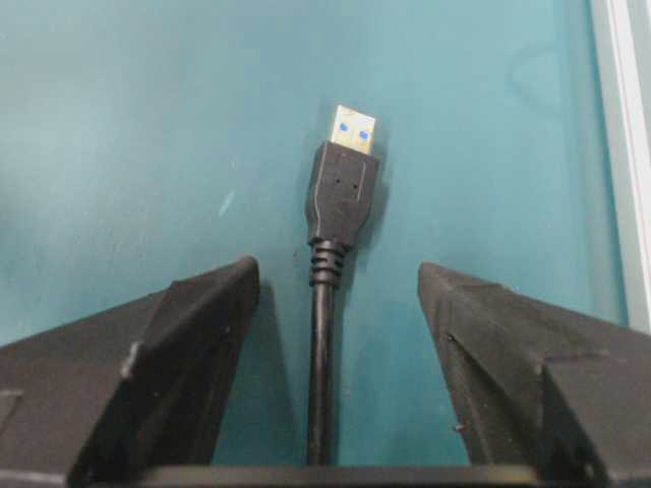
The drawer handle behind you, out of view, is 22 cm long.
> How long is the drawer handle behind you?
The drawer handle is 22 cm long.
> What is the depth value of the surface at 90,95? Measure in cm.
15.9
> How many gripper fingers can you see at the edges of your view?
I can see two gripper fingers.
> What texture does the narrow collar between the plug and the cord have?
The collar is ribbed, with raised rings around it.
> What depth would a depth sensor at the camera report for the spot at 153,132? Measure in cm.
15.9
> What distance is the surface at 167,264 from the camera at? Measure in cm.
15.2
> Which one is closer up, the surface at 36,359 or the surface at 648,37?
surface at 36,359
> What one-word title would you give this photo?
Connector
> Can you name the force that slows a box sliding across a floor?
Friction
